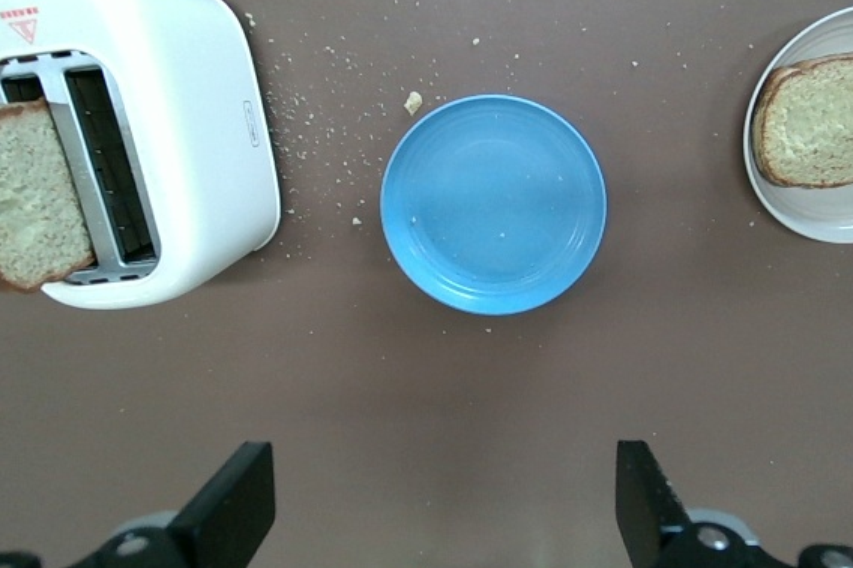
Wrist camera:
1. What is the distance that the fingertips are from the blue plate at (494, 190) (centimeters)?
37.6
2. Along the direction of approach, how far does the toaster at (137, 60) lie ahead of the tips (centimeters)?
20.5
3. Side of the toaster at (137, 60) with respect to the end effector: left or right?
left
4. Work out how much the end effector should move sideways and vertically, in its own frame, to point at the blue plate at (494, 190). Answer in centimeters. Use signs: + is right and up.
(1.9, 6.9)
